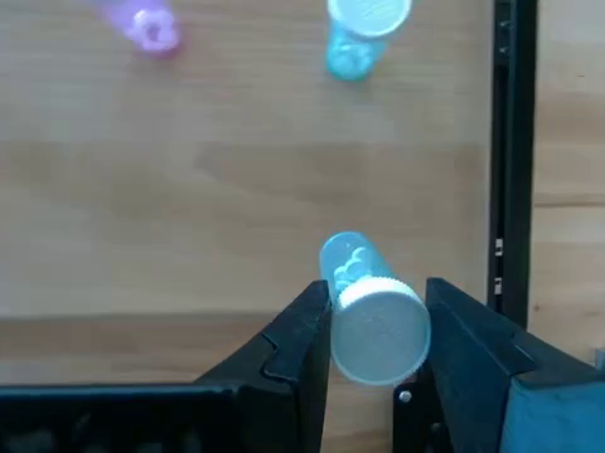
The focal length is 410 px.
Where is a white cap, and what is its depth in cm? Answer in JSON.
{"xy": [381, 320], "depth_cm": 9.2}
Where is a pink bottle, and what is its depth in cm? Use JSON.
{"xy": [158, 43], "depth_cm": 17.8}
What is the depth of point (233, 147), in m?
0.190
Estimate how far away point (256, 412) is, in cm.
3.9
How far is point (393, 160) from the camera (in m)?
0.197
